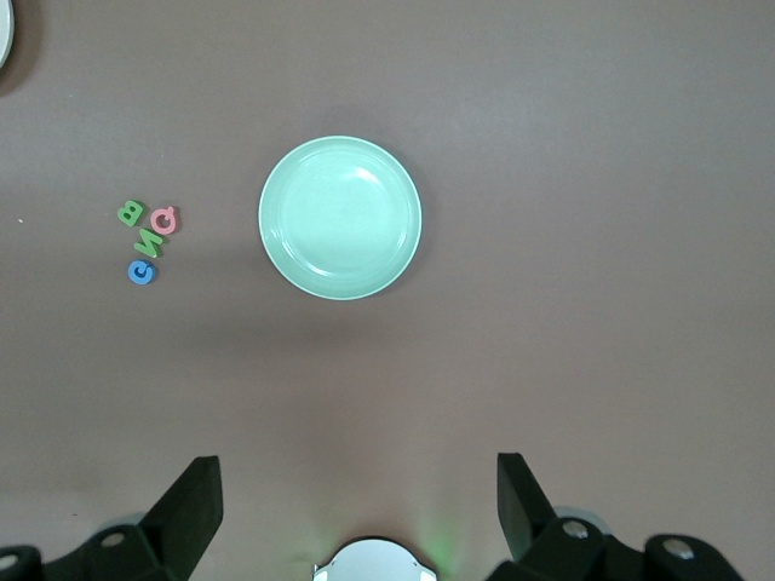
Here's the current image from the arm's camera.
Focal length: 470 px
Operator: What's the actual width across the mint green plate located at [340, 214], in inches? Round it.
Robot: 8 in
